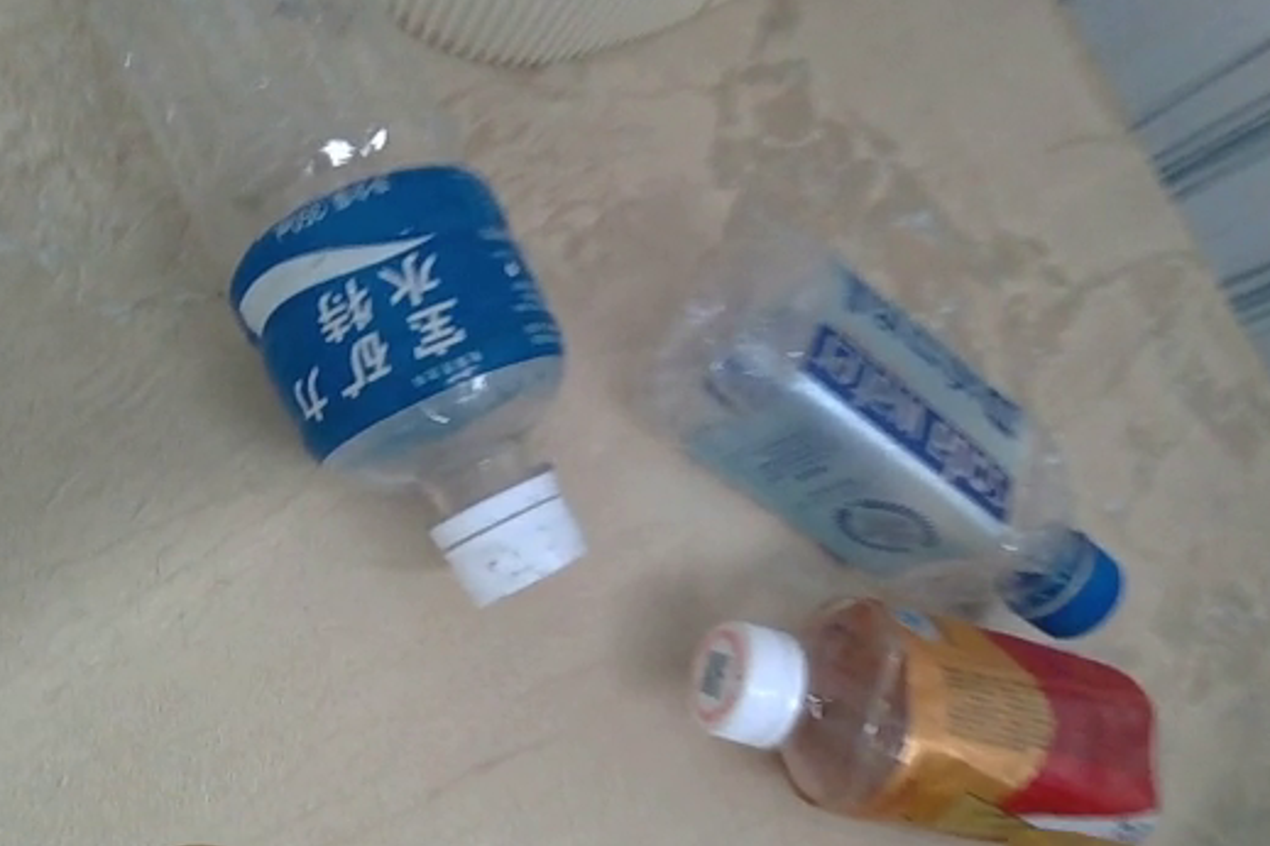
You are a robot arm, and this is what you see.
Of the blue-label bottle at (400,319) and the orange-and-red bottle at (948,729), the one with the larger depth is the orange-and-red bottle.
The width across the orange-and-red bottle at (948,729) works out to 53 mm.
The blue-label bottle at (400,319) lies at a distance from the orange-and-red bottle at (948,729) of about 162 mm.
